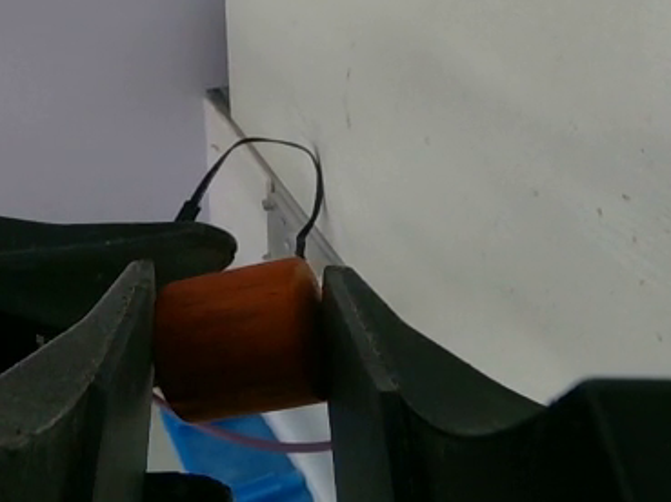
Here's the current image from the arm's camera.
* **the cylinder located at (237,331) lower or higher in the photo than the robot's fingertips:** lower
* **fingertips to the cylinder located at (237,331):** 2.2 centimetres
